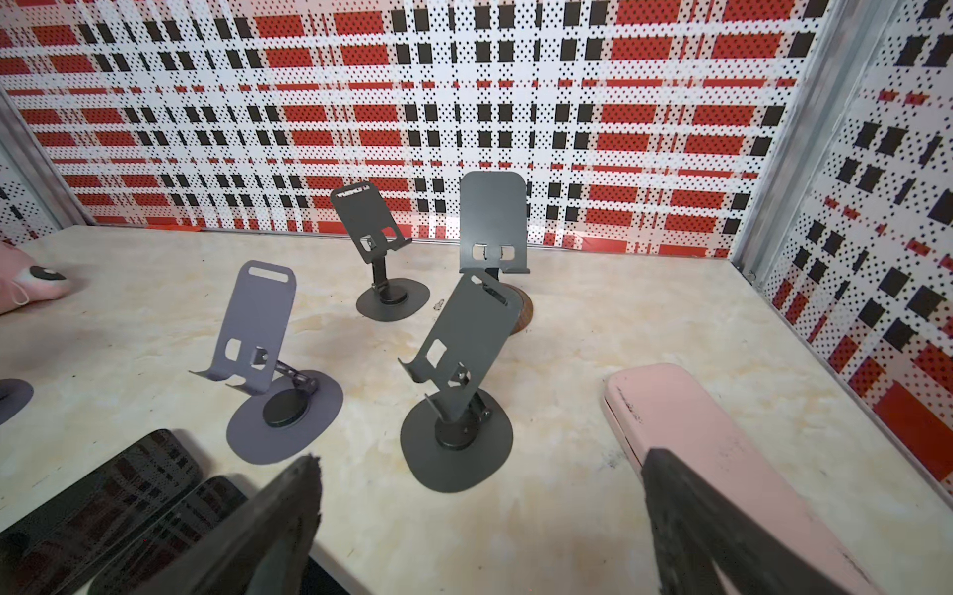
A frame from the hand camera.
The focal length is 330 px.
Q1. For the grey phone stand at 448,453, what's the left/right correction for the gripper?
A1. 2 cm to the left, approximately.

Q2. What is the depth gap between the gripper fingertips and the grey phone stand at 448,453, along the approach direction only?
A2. 11 cm.

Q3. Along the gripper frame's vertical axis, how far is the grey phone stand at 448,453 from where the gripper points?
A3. Go 12 cm down.

